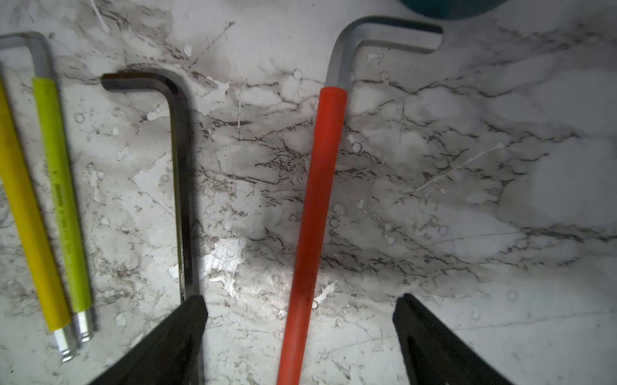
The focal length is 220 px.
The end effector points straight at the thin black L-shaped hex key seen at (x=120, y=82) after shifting 3.7 inches left and 3.3 inches up.
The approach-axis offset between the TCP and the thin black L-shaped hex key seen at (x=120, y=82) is 2.3 inches.
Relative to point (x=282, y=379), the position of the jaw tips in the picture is higher.
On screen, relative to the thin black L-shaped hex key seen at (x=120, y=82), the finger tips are lower.
